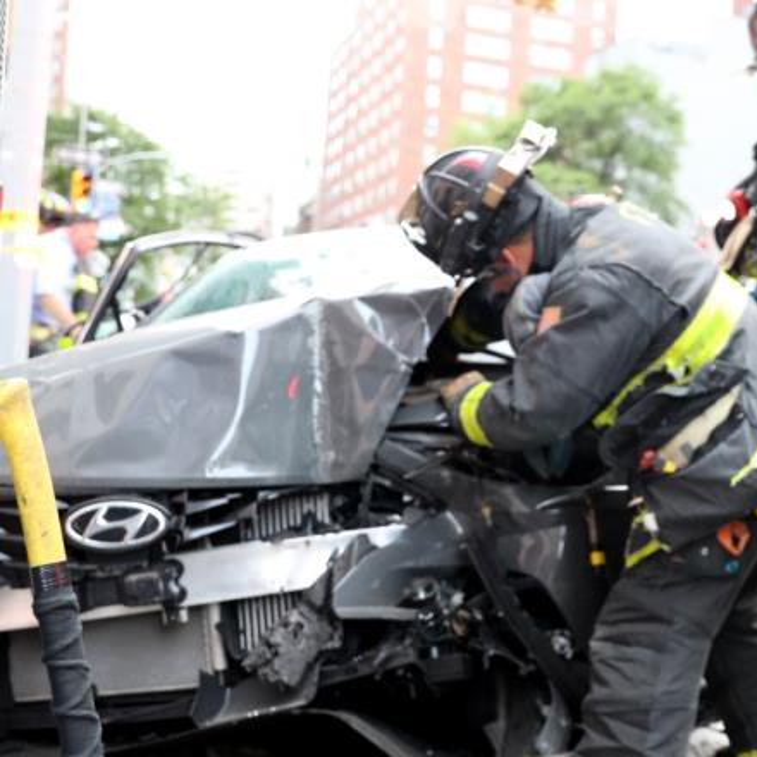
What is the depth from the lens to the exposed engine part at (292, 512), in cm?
270.9
